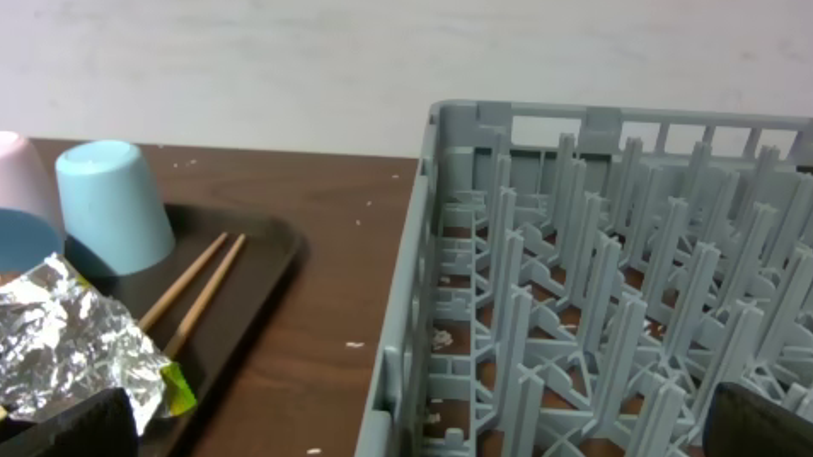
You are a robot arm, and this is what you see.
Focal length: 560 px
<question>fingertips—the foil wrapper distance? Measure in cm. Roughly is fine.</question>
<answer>approximately 24 centimetres</answer>
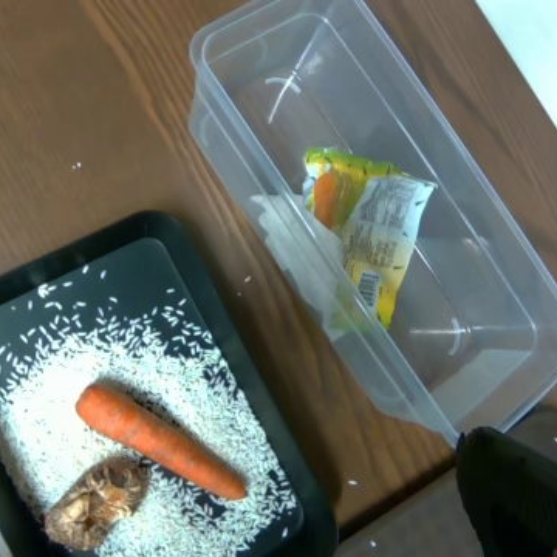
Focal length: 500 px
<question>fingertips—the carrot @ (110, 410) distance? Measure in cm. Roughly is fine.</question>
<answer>approximately 25 centimetres</answer>
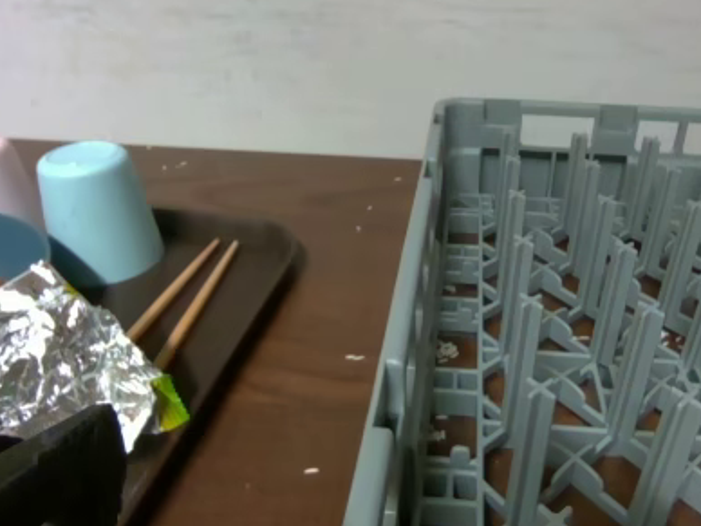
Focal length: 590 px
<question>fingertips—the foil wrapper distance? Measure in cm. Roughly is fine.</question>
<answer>approximately 24 centimetres</answer>
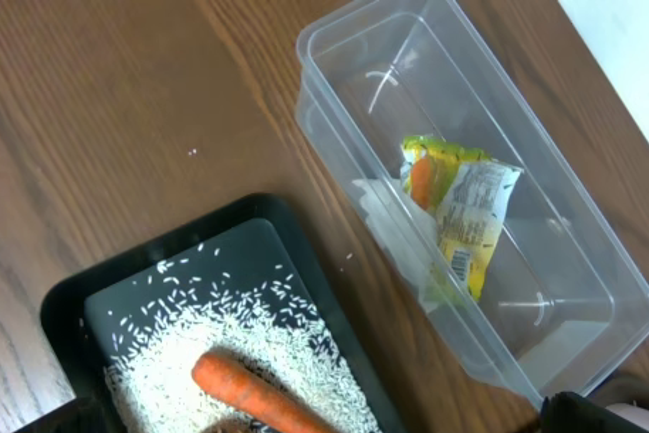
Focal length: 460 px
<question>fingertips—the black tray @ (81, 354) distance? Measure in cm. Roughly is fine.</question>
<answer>approximately 30 centimetres</answer>
